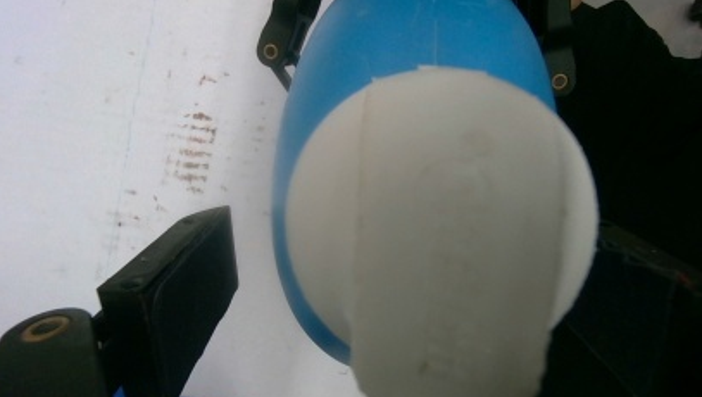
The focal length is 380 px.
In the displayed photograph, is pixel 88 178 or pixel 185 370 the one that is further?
pixel 88 178

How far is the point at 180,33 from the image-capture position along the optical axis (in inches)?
13.17

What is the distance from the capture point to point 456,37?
0.061m

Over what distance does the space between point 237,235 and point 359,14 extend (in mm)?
300

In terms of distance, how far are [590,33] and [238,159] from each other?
412mm

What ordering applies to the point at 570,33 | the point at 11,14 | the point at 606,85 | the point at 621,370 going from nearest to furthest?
the point at 621,370 < the point at 570,33 < the point at 11,14 < the point at 606,85

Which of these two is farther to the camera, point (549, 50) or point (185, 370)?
point (549, 50)

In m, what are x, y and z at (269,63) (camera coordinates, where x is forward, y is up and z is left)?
(0.118, 0.043, 0.026)

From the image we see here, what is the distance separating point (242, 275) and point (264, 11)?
0.784 ft

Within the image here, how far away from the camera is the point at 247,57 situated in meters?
0.335

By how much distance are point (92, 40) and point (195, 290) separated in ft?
1.167

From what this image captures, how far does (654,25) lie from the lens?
92.2 cm

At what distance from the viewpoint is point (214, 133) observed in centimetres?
33.8

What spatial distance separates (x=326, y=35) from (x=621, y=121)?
1.464ft

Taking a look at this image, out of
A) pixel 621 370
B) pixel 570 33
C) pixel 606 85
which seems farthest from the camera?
pixel 606 85

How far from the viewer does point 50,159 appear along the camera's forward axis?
341 millimetres

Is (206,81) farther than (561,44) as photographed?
Yes

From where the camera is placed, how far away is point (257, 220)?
34.2cm

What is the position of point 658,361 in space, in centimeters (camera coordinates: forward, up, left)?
(7.1, -3.1, -5.9)

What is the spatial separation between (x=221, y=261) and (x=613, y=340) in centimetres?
9.7

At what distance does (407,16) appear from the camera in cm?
6.6

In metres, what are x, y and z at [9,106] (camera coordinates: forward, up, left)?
(0.339, 0.084, 0.312)

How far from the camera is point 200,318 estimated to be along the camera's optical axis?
0.093m
